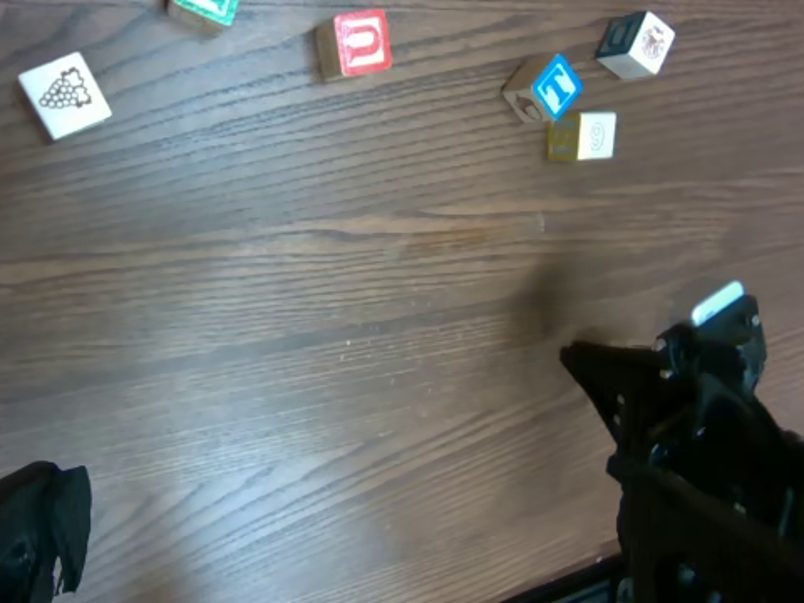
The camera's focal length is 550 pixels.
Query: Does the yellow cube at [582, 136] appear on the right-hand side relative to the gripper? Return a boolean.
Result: true
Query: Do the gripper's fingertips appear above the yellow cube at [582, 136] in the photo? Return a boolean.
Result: false
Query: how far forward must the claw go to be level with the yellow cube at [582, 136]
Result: about 0.300 meters
